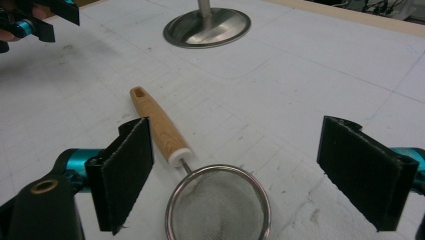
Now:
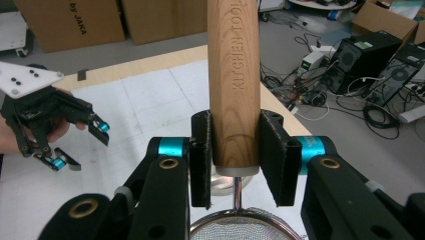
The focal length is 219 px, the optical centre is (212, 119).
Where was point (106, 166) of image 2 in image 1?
[80, 62]
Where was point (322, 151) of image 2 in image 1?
on the gripper
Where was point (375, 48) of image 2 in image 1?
out of view
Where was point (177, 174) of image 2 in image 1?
on the gripper
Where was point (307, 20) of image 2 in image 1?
out of view
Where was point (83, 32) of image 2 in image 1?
hidden
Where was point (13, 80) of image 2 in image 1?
out of view
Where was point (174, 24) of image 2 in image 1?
hidden
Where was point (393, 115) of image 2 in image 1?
hidden
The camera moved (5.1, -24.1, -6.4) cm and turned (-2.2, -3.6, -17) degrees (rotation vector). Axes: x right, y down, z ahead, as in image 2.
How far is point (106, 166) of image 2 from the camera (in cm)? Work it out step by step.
Same point in image 1: (80, 62)
Lens distortion: small
Corrected for the turn = (80, 62) rotated by (2.2, 3.6, 17) degrees = (119, 21)
Shift in y = 21 − 166 = -145 px
Pixels from centre = 21 − 119 = -98 px
Depth = (focal length × move down − pixels from centre × move ahead) ÷ shift = (219 × (-24.1) − (-98) × (-6.4)) ÷ (-145) = (-5277.9 − 627.2) ÷ (-145) = -5905.1 ÷ (-145) = 40.7 cm
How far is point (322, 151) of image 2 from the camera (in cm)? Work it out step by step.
Same point in image 1: it moves with the camera, so can't triangulate
Depth ≈ 7.9 cm
